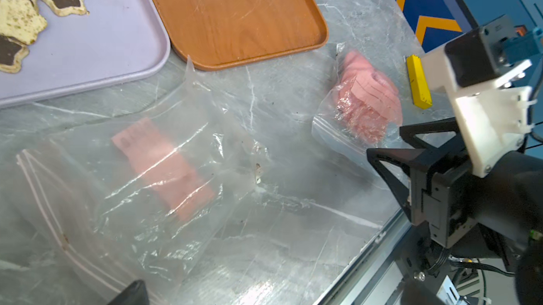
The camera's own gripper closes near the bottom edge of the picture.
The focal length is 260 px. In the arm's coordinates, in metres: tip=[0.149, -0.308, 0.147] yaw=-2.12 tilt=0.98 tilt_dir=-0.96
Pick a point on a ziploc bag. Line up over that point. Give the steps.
Ziploc bag: pixel (129, 188)
Spot straight below the gripper: (190, 278)
Gap right in the picture ≈ -0.053 m
Gap up in the picture ≈ 0.060 m
Picture right, in the arm's axes = (cos(yaw), sin(yaw)) = (cos(-2.12), sin(-2.12)) = (-0.522, -0.853)
Picture up, in the arm's axes = (-sin(yaw), cos(yaw)) = (0.853, -0.522)
Move = gap right × picture right + gap up × picture up = -0.053 × (-0.522, -0.853) + 0.060 × (0.853, -0.522) = (0.079, 0.014) m
Target = tip + move = (0.149, -0.308) + (0.079, 0.014) = (0.228, -0.294) m
Distance to move = √(0.079² + 0.014²) = 0.080 m
Lined up before the move (within 0.02 m)? 0.080 ≥ 0.02, so no
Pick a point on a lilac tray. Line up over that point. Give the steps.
Lilac tray: pixel (106, 47)
Spot straight below the gripper: (190, 278)
Gap right in the picture ≈ -0.092 m
Gap up in the picture ≈ 0.170 m
Picture right, in the arm's axes = (cos(yaw), sin(yaw)) = (cos(-2.12), sin(-2.12)) = (-0.522, -0.853)
Picture up, in the arm's axes = (-sin(yaw), cos(yaw)) = (0.853, -0.522)
Move = gap right × picture right + gap up × picture up = -0.092 × (-0.522, -0.853) + 0.170 × (0.853, -0.522) = (0.193, -0.010) m
Target = tip + move = (0.149, -0.308) + (0.193, -0.010) = (0.342, -0.318) m
Distance to move = √(0.193² + (-0.010)²) = 0.193 m
Lined up before the move (within 0.02 m)? 0.193 ≥ 0.02, so no
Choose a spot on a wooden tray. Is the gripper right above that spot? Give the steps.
Wooden tray: pixel (240, 13)
Spot straight below the gripper: (190, 278)
Gap right in the picture ≈ 0.023 m
Gap up in the picture ≈ 0.265 m
Picture right, in the arm's axes = (cos(yaw), sin(yaw)) = (cos(-2.12), sin(-2.12)) = (-0.522, -0.853)
Picture up, in the arm's axes = (-sin(yaw), cos(yaw)) = (0.853, -0.522)
Move = gap right × picture right + gap up × picture up = 0.023 × (-0.522, -0.853) + 0.265 × (0.853, -0.522) = (0.214, -0.158) m
Target = tip + move = (0.149, -0.308) + (0.214, -0.158) = (0.363, -0.466) m
Distance to move = √(0.214² + (-0.158)²) = 0.266 m
Lined up (within 0.02 m)? 0.266 ≥ 0.02, so no
